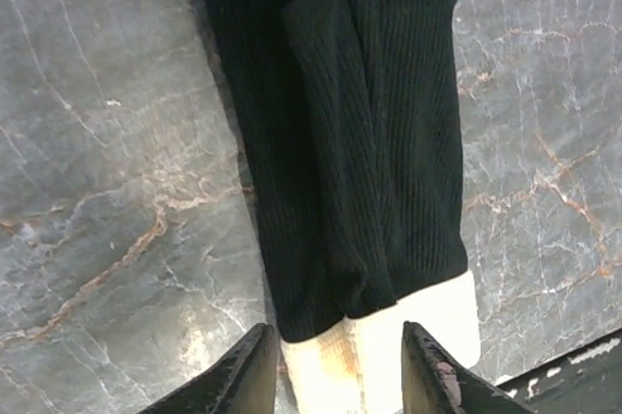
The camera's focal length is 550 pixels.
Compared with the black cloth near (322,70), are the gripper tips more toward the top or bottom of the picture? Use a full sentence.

The gripper tips are nearer the bottom of the picture than the black cloth near (322,70).

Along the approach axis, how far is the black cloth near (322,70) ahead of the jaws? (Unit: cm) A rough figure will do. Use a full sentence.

The fingertips would draw even with the black cloth near (322,70) after a forward move of 6 cm.

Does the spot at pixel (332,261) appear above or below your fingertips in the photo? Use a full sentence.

In the photo, the spot at pixel (332,261) is above the fingertips.

